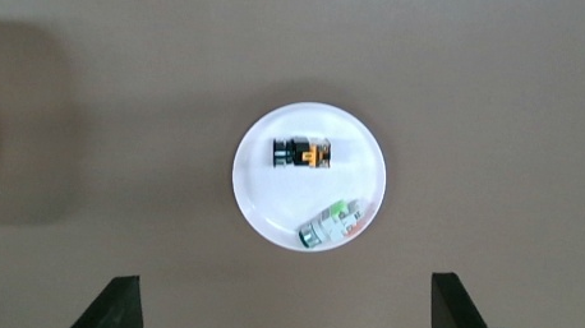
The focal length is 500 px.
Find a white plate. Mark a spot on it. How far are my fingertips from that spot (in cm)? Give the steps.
Where the fingertips would meet: at (285, 283), depth ≈ 16.4 cm
White plate: at (280, 198), depth ≈ 61.3 cm
Ahead = object depth − fingertip depth = 61.3 − 16.4 = 44.9 cm
Right of the fingertips ≈ -3.6 cm
Down from the fingertips ≈ 5.7 cm
Distance = √(ahead² + right² + down²) = √(44.9² + (-3.6)² + 5.7²) = 45.4 cm
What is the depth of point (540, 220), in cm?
61.5
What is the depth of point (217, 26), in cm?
58.6
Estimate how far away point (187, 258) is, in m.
0.63
